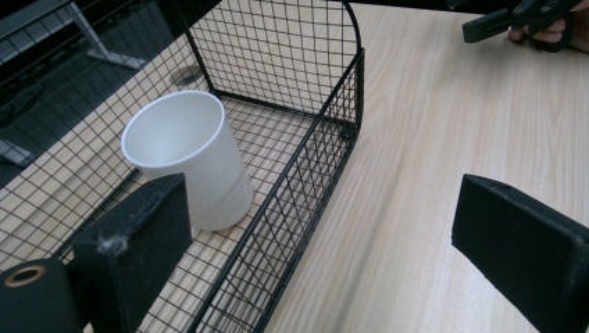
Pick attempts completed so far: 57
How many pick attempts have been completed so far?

57 pick attempts

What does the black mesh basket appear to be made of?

Metal wire

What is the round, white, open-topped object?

A cup

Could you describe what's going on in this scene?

A white cup stands inside a black wire mesh basket on a light wood-grain table. Dark gripper fingers reach in from the left and right edges, and part of a hand with a black object shows at the top right.

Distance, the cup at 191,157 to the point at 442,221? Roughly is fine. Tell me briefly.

The distance of the cup at 191,157 from the point at 442,221 is about 0.21 m.

